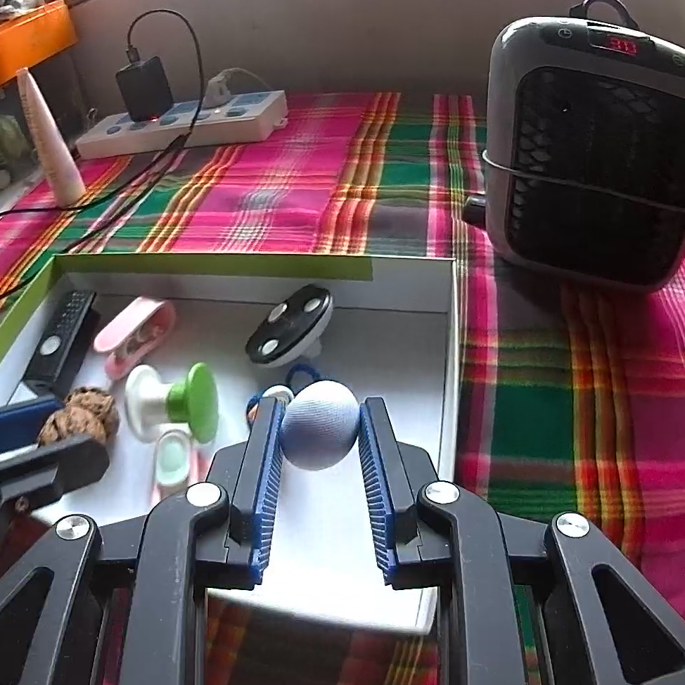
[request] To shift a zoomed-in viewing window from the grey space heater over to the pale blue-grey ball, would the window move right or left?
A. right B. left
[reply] B
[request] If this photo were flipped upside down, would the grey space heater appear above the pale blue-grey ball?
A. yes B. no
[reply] B
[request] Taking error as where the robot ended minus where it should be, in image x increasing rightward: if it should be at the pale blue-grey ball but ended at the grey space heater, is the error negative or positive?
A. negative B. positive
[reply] B
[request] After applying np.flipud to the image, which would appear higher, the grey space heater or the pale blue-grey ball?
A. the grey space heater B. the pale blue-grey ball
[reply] B
